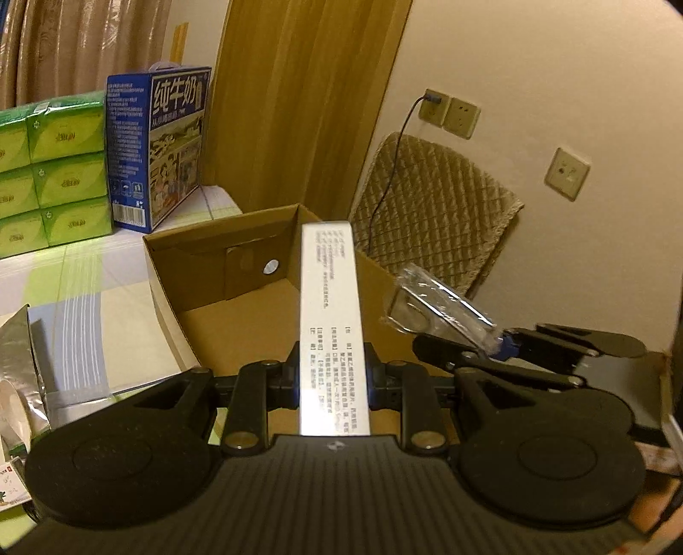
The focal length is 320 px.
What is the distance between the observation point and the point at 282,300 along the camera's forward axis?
458mm

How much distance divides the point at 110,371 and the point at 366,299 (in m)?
0.321

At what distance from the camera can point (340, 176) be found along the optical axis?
941 millimetres

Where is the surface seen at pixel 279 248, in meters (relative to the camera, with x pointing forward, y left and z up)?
(0.446, 0.080, 0.032)

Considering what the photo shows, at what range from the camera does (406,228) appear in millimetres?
811

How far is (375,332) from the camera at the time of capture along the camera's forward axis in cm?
37.7

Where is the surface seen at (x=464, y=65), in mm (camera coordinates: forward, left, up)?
(626, -321, 511)

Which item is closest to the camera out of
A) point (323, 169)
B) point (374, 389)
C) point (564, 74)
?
point (374, 389)

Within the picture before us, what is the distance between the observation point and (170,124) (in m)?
0.451

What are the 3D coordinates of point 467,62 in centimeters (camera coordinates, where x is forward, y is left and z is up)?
(61.9, -32.6, 51.9)

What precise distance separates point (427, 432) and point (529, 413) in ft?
0.087

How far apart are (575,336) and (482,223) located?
1.760 feet

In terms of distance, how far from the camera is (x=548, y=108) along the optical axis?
0.509 meters

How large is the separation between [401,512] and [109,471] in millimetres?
54

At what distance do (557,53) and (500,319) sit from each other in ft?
2.197

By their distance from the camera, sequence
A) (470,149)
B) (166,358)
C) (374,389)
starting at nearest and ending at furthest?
(374,389) < (166,358) < (470,149)

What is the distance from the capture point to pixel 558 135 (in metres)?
0.513

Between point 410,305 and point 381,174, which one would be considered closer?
point 410,305

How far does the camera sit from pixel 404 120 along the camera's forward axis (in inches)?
32.08

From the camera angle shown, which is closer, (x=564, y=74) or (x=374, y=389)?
(x=374, y=389)

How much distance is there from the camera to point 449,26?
0.612m

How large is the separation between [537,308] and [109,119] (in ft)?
3.104

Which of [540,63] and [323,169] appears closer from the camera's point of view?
[540,63]
